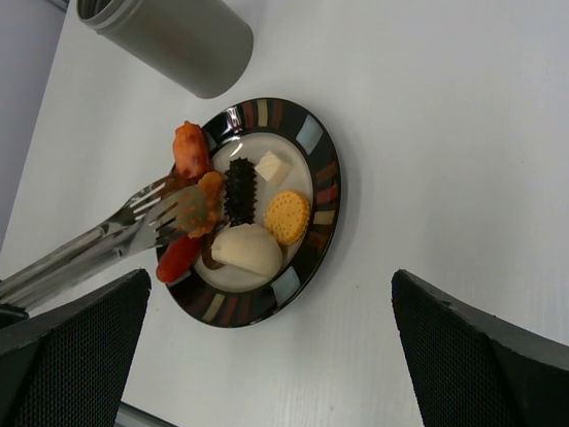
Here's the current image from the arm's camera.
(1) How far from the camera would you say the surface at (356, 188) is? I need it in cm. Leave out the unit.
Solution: 34.4
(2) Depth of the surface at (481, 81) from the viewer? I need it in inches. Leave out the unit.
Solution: 12.1
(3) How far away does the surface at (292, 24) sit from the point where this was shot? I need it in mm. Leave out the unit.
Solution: 440
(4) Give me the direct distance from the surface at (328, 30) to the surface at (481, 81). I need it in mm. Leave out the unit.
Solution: 168
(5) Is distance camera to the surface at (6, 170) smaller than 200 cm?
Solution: yes
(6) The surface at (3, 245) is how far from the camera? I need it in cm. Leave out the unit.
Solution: 72.6
